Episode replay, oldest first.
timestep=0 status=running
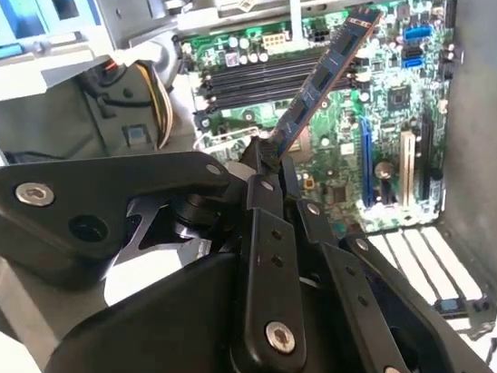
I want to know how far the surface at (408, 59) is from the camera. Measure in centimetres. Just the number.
31.7
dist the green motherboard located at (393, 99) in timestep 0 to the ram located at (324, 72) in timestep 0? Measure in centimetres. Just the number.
22.2
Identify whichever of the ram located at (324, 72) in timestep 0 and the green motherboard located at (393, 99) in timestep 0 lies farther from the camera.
green motherboard
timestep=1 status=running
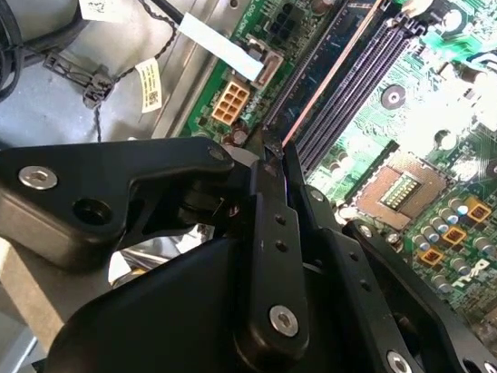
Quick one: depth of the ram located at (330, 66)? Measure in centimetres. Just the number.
15.1
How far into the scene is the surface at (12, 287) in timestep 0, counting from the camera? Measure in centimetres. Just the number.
6.6
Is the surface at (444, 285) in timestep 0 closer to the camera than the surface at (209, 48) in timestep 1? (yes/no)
no
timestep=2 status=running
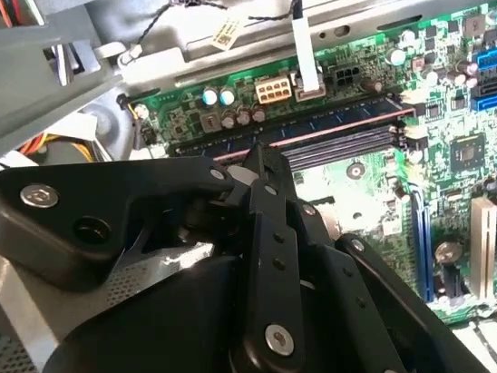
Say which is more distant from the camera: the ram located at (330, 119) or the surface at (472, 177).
surface at (472, 177)
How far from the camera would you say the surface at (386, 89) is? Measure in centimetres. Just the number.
20.7
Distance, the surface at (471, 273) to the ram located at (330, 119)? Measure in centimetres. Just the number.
18.0
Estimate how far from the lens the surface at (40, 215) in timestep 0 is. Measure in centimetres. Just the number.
6.7
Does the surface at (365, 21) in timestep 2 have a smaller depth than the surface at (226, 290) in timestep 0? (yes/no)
no
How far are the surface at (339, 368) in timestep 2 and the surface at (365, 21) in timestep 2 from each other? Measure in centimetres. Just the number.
19.0
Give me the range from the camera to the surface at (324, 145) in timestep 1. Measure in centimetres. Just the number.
17.7
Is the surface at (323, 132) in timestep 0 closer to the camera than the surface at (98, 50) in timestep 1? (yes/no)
no
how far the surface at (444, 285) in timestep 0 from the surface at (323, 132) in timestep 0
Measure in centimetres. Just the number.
18.6
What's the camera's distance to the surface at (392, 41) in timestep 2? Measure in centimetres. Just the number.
19.6
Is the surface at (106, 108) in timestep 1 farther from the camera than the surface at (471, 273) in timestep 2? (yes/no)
no
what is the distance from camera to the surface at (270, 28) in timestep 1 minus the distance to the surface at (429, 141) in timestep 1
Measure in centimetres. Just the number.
-2.8
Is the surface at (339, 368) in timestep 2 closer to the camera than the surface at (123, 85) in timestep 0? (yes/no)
yes
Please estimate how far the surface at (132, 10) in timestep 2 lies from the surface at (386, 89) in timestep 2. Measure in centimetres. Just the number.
15.4
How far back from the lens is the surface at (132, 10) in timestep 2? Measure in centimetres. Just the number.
20.4
